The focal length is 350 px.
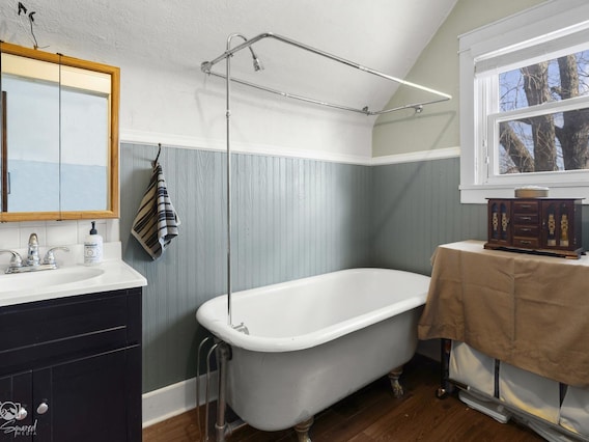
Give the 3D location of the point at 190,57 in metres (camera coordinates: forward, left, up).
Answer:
(1.90, 0.57, 0.90)

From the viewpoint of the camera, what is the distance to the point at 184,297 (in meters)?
2.00

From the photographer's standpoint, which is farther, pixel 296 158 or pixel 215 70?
pixel 296 158

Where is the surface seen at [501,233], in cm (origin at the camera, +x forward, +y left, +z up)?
(190, -115, -7)

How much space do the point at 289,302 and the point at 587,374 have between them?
1.57 m

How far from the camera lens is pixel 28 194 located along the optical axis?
1.54m

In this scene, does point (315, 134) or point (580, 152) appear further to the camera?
point (315, 134)

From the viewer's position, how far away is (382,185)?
2969mm

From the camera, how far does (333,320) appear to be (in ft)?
8.40

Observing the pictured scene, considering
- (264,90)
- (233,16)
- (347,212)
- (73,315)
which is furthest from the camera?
(347,212)

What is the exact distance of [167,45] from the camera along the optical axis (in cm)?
180

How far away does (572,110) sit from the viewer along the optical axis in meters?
2.00

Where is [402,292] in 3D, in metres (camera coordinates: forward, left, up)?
(2.56, -0.81, -0.53)

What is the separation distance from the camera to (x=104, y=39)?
166 cm

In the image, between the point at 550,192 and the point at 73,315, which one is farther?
the point at 550,192

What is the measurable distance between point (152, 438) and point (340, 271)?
1630 millimetres

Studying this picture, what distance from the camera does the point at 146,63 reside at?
71.7 inches

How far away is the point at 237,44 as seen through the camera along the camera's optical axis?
1.98 m

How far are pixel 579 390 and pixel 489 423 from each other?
0.49 m

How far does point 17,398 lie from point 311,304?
1.68 m

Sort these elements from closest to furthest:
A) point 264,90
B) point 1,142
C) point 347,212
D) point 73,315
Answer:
1. point 73,315
2. point 1,142
3. point 264,90
4. point 347,212

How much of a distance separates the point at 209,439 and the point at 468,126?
7.99 ft

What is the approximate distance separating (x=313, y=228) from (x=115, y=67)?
1.63 metres
